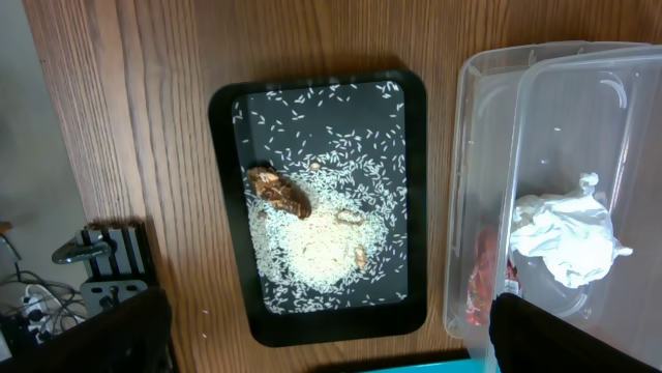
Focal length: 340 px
Q1. Give the straight-line distance between the black tray at 394,317 and the tool tip.
A1. Roughly 33.0 cm

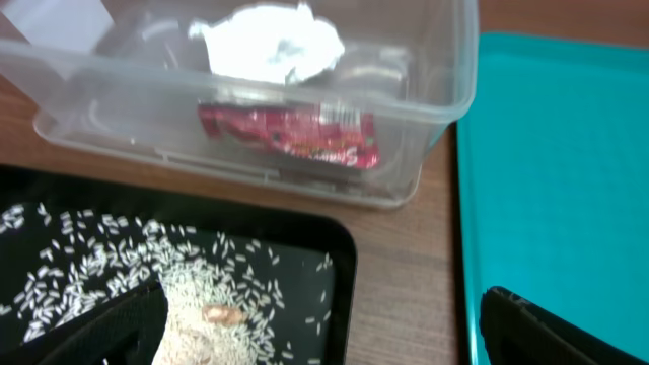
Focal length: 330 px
Q2. Give the straight-line distance between the teal tray at 553,128 and the tool tip.
A2. Roughly 29.8 cm

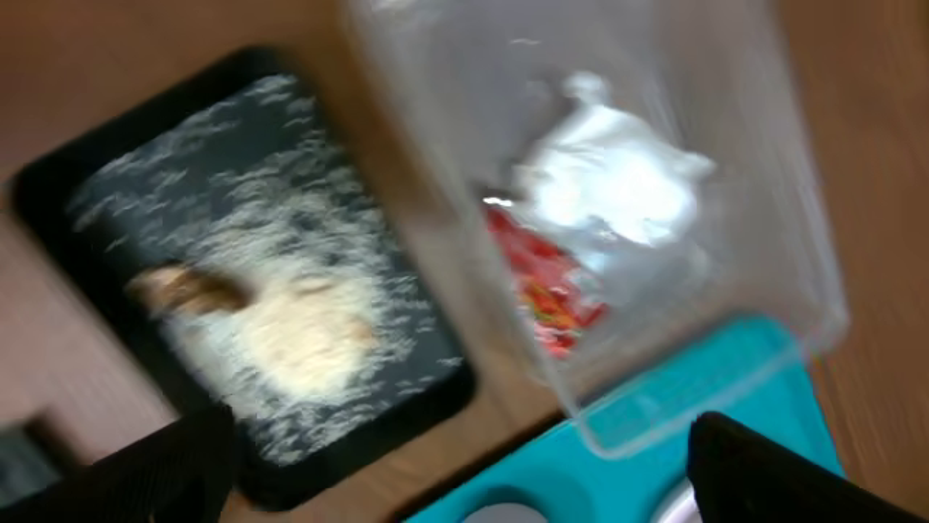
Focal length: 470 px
Q3. Give the straight-line distance between the black tray at 102,266 and the tool tip.
A3. Roughly 32.3 cm

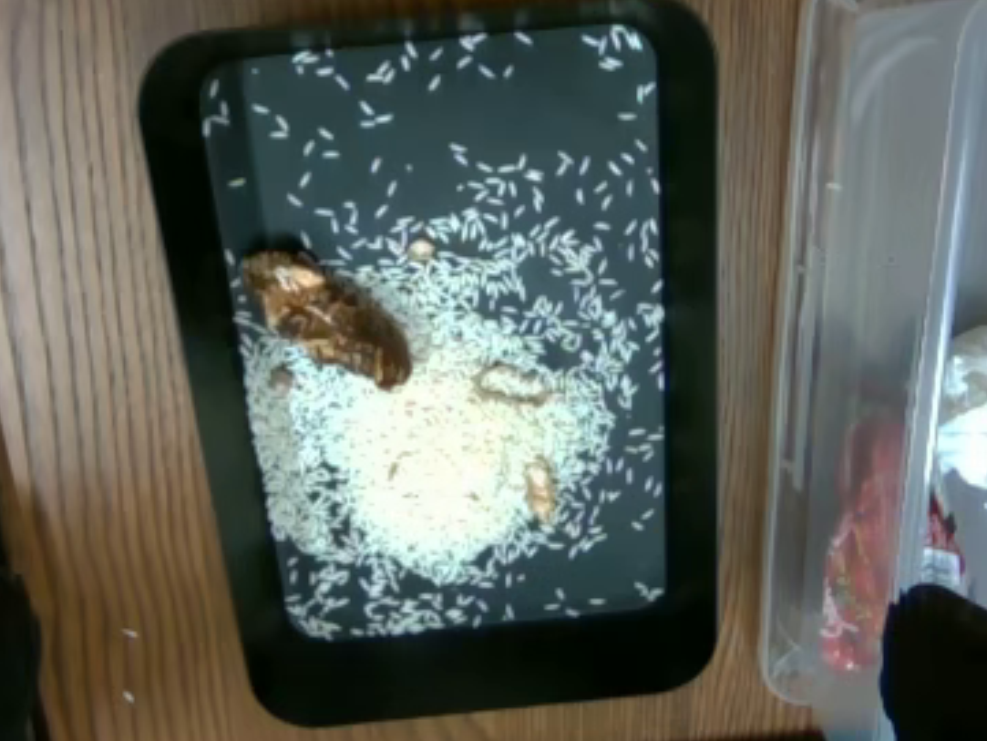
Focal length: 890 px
Q4. Give the straight-line distance between the black tray at 630,649 and the tool tip.
A4. Roughly 33.0 cm

